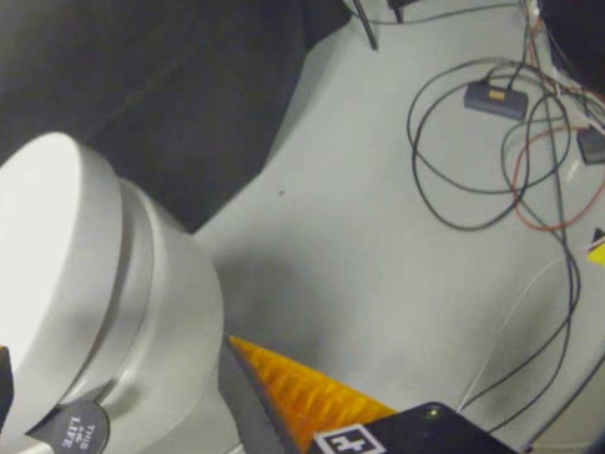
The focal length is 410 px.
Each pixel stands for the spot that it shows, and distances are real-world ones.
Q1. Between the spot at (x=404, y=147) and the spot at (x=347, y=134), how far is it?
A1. The straight-line distance between the spot at (x=347, y=134) and the spot at (x=404, y=147) is 133mm.

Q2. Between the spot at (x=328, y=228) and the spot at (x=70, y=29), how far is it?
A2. The straight-line distance between the spot at (x=70, y=29) and the spot at (x=328, y=228) is 525mm.

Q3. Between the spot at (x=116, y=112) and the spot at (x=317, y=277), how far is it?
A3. The straight-line distance between the spot at (x=317, y=277) and the spot at (x=116, y=112) is 439mm.

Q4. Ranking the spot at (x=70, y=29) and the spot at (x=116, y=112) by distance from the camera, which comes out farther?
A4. Comparing the spot at (x=70, y=29) with the spot at (x=116, y=112), the object at greater depth is the spot at (x=116, y=112).

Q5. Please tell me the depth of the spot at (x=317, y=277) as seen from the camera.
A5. From where the picture was taken, the spot at (x=317, y=277) is about 589mm away.

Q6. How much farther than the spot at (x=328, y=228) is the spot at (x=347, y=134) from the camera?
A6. The difference in camera distance, the spot at (x=347, y=134) minus the spot at (x=328, y=228), is 99mm.

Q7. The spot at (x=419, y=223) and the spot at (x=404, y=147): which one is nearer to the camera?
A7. Depth-wise, of the spot at (x=419, y=223) and the spot at (x=404, y=147), the nearer is the spot at (x=419, y=223).

